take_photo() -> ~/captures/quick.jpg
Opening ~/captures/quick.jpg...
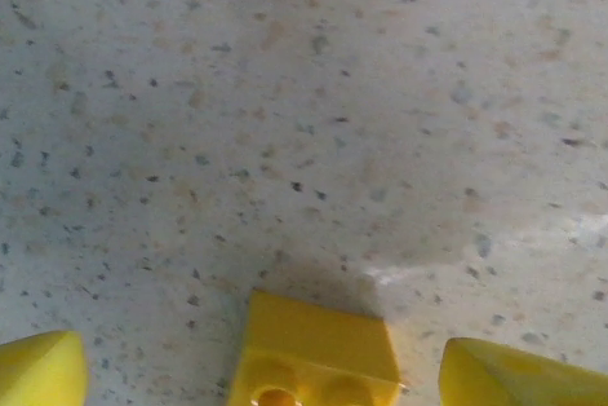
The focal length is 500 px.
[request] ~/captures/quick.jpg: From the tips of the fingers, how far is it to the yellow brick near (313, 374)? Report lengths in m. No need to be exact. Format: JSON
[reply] {"answer_m": 0.01}
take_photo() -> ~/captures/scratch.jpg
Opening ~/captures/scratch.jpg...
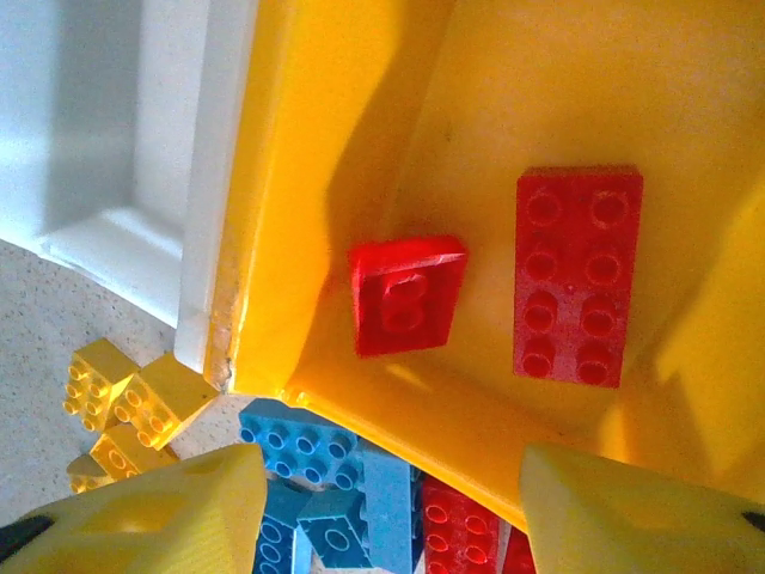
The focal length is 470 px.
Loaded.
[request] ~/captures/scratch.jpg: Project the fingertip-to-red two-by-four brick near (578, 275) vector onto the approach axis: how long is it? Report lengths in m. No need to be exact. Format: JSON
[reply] {"answer_m": 0.05}
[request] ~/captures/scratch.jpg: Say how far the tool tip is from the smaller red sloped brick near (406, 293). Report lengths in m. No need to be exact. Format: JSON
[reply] {"answer_m": 0.06}
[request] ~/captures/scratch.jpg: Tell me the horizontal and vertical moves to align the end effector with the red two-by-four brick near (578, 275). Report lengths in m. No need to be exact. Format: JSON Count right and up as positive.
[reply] {"right_m": 0.05, "up_m": 0.02}
